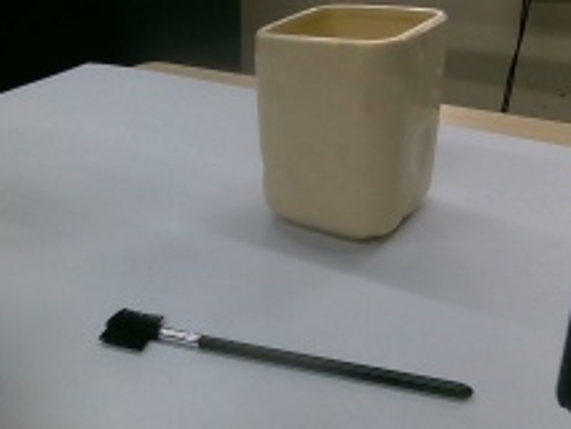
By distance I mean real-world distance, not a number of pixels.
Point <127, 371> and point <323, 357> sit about 8.5 centimetres from each other.
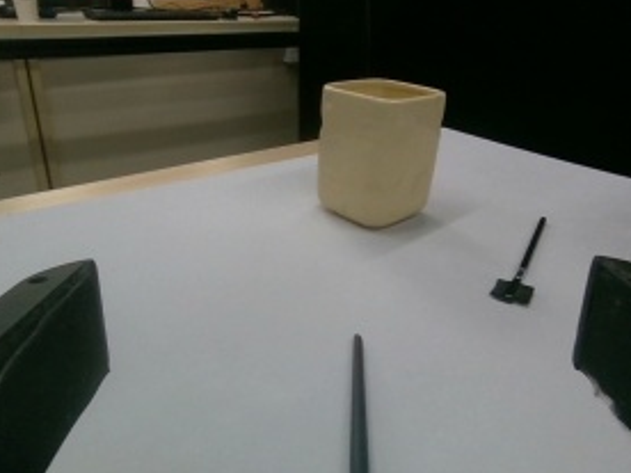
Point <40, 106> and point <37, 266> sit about 121.3 centimetres from each other.
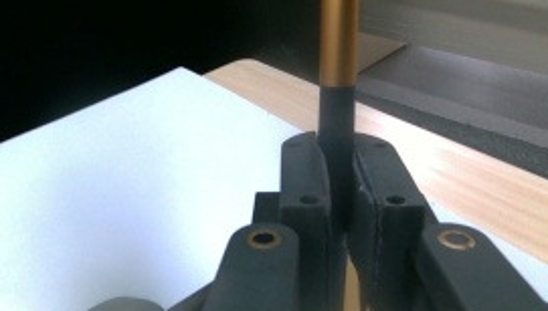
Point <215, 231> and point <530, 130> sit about 139.9 centimetres from each other.
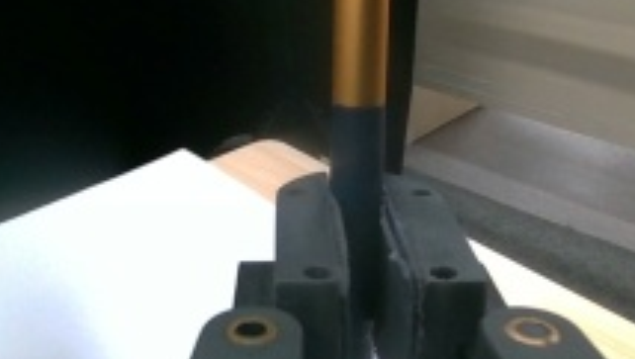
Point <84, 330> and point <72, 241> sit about 11.0 centimetres from each other.
